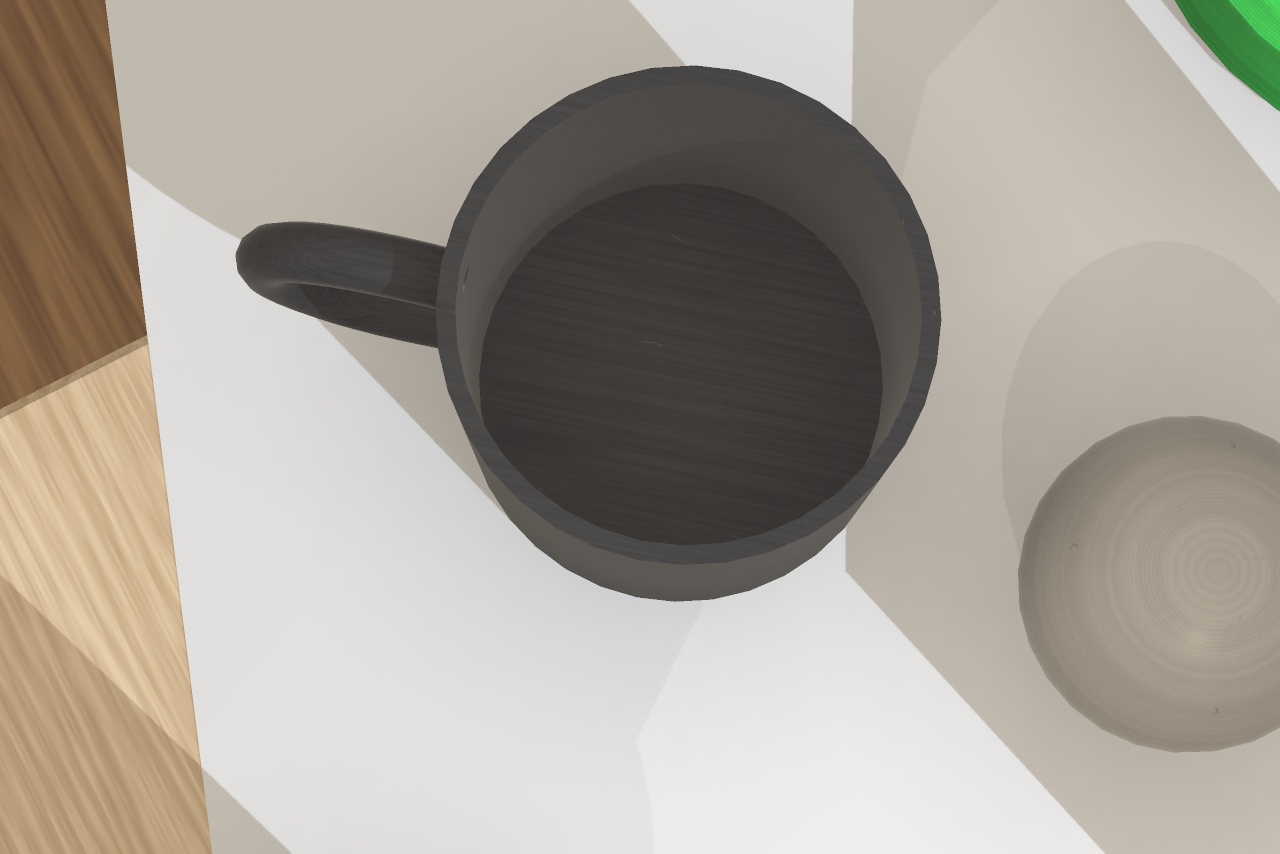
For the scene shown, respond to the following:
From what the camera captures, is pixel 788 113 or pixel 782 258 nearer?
pixel 788 113

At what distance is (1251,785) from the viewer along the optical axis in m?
0.564

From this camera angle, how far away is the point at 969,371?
0.573 meters

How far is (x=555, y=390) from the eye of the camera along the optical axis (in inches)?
22.36

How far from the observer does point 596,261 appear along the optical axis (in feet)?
1.873

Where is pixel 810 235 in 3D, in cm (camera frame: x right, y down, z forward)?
(3.0, -3.4, 57.1)

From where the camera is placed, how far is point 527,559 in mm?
568

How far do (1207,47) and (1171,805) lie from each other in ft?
0.449

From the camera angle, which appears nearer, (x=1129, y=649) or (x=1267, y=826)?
(x=1129, y=649)

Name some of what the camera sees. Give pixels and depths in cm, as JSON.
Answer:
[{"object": "mug", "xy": [659, 324], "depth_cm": 56.9}]

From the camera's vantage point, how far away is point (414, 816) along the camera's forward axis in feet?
1.846

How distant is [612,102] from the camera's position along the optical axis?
49.9 centimetres

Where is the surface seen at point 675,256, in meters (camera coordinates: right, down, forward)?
(0.006, -0.030, 0.571)

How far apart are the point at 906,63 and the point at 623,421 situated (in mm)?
84

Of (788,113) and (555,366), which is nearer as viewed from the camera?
(788,113)

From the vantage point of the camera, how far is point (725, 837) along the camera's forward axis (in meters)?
0.562

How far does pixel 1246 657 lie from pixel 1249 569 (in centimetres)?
1.4

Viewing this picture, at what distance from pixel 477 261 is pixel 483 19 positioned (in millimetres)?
79
